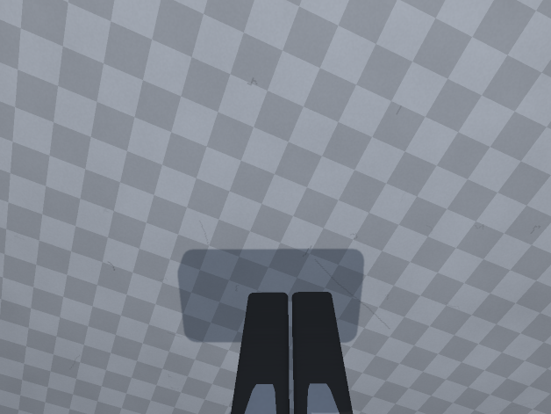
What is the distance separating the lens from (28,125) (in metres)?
0.12

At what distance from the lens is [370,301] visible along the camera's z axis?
0.485ft

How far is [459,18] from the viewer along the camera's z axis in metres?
0.10

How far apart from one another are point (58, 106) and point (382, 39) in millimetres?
106

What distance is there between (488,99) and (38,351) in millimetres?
214

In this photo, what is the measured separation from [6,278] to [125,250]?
0.06 m

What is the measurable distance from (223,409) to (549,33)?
0.667 feet

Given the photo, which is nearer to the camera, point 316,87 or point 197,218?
point 316,87

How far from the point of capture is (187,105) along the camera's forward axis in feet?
0.39

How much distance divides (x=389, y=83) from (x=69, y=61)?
0.329ft

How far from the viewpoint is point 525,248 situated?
133mm

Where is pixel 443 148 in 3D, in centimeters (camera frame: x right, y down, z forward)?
(5.7, -2.0, 11.9)

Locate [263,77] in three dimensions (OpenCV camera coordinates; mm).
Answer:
(-4, -40, 113)

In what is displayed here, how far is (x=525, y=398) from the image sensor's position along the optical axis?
168mm

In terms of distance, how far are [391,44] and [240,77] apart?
4.7cm

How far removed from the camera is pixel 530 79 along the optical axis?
0.11 meters

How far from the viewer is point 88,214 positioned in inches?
5.42

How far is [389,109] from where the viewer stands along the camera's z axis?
115 millimetres

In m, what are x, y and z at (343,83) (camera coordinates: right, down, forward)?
(0.021, -0.038, 0.113)
